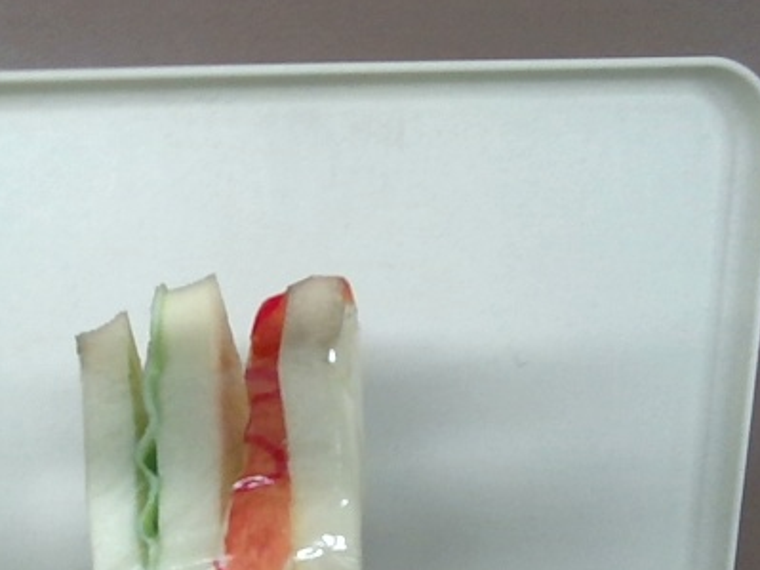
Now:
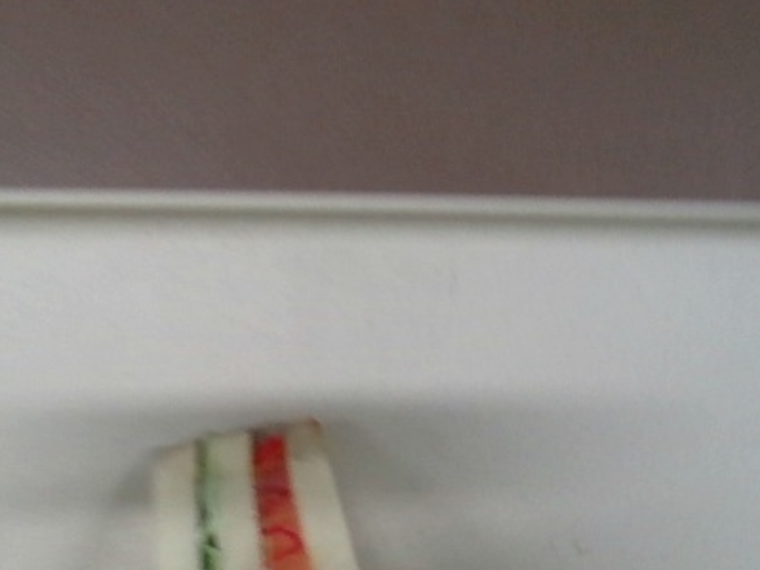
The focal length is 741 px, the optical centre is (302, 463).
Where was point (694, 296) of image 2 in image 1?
[605, 138]
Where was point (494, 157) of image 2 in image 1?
[430, 25]
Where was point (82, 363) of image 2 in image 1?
[106, 213]
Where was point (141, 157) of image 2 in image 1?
[142, 39]
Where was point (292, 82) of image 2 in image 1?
out of view
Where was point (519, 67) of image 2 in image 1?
out of view
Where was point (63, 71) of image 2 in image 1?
out of view
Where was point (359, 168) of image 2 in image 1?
[318, 40]
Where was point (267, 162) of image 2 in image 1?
[244, 39]
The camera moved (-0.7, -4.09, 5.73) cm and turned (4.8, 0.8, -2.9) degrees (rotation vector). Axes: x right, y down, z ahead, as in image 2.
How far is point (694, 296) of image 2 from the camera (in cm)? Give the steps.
Match in image 1: (605, 138)
Lens distortion: small
Without the rotation = (605, 138) rotated by (-4.8, -0.8, 2.9) degrees = (598, 226)
Parallax in x = 598 − 694 = -96 px
Pixels from centre = 598 − 302 = 296 px
Depth = (focal length × move right − pixels from centre × move ahead) ÷ parallax = (741 × (-0.7) − 296 × 5.73) ÷ (-96) = (-518.7 − 1696.08) ÷ (-96) = -2214.78 ÷ (-96) = 23.1 cm
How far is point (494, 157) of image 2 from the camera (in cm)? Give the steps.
Match in image 1: (430, 25)
Lens distortion: small
Without the rotation = (430, 25) rotated by (-4.8, -0.8, 2.9) degrees = (433, 112)
Parallax in x = 433 − 494 = -61 px
Pixels from centre = 433 − 302 = 131 px
Depth = (focal length × move right − pixels from centre × move ahead) ÷ parallax = (741 × (-0.7) − 131 × 5.73) ÷ (-61) = (-518.7 − 750.63) ÷ (-61) = -1269.33 ÷ (-61) = 20.8 cm
